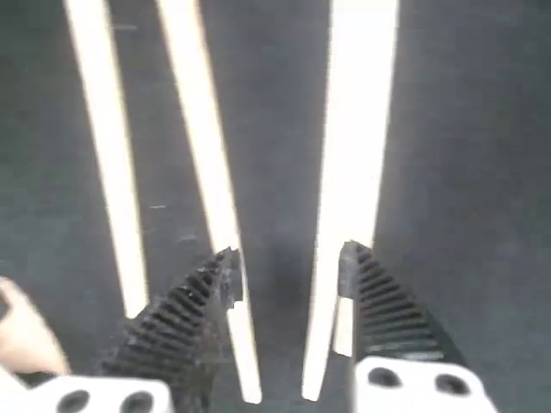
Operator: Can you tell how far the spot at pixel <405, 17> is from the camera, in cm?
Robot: 11.9 cm.
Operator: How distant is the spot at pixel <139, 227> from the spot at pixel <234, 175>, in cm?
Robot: 4.2 cm.
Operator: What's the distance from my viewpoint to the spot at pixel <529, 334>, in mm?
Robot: 183 mm.
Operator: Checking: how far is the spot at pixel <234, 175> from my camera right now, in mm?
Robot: 139 mm.
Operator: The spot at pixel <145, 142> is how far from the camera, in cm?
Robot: 13.2 cm.
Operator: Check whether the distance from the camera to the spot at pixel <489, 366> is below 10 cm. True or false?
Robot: False.
